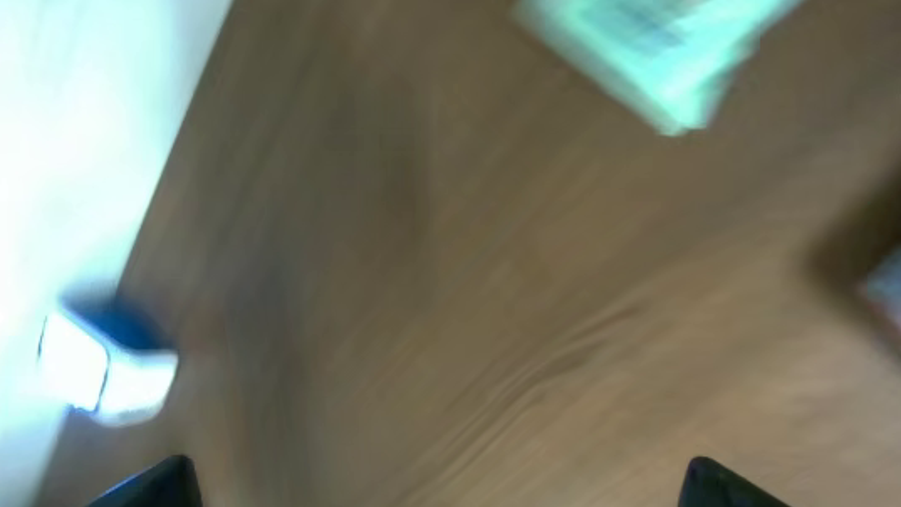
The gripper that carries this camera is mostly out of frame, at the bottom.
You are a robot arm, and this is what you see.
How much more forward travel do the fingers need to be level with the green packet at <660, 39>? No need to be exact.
Roughly 10 inches.
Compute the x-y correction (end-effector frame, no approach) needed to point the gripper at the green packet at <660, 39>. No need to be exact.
5 inches to the right, 3 inches up.
